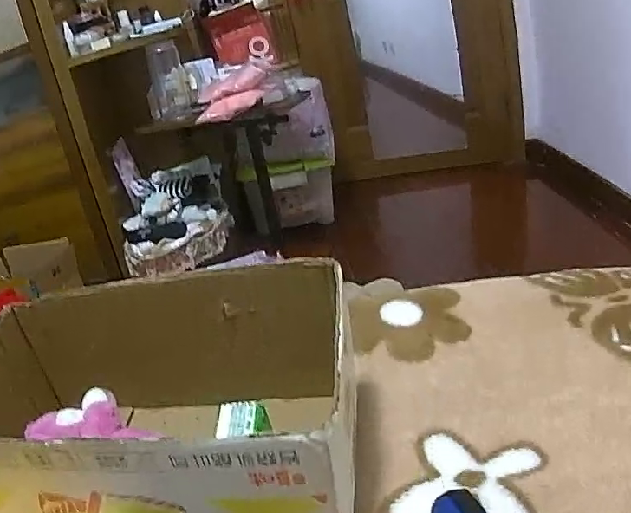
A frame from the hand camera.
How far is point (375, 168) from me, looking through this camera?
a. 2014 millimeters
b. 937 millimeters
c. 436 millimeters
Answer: a
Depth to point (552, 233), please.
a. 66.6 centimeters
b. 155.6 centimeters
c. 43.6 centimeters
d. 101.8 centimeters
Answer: b
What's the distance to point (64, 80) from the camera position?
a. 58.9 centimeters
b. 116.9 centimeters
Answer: b
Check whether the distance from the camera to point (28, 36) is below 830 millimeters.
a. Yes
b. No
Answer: b
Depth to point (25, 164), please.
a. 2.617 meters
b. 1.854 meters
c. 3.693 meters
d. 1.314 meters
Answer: d
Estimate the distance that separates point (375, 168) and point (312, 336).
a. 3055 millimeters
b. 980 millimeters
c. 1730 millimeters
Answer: c
